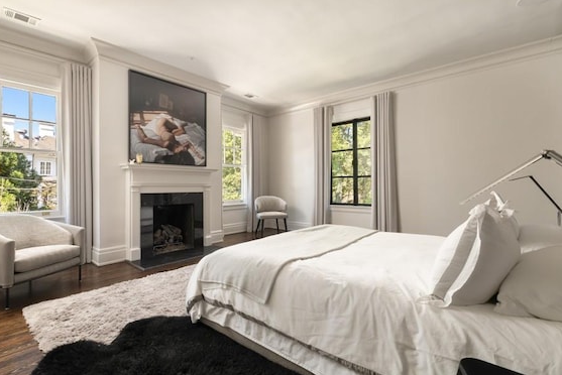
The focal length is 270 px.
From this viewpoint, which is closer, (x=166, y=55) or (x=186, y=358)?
(x=186, y=358)

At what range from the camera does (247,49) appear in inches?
143

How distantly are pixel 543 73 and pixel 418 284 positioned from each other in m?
4.10

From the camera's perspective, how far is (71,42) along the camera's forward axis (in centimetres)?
331

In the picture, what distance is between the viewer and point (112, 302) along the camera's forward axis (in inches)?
89.1

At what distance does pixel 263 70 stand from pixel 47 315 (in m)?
3.99

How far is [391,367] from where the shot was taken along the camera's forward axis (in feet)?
3.64

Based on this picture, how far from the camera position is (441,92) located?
4.37 m

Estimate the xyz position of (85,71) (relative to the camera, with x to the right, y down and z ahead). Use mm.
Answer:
(-2645, -1570, 3513)

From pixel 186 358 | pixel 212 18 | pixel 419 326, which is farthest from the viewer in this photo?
pixel 212 18

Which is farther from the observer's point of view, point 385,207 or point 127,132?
point 385,207

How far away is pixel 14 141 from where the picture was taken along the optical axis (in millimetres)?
3096

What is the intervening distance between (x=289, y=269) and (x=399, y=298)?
1.86 ft

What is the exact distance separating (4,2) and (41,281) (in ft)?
9.43

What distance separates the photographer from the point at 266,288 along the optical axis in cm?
150

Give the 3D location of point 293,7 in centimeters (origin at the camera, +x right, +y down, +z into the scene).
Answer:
(11, -183, 278)

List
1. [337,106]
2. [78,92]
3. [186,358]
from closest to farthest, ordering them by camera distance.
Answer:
[186,358] < [78,92] < [337,106]

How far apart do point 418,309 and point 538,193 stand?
3838mm

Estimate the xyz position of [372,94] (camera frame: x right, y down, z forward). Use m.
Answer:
(1.64, -1.68, 5.02)

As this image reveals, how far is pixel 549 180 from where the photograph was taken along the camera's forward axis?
3688mm

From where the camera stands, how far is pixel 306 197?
19.4 feet

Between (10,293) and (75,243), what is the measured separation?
67 cm

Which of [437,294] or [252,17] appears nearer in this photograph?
[437,294]
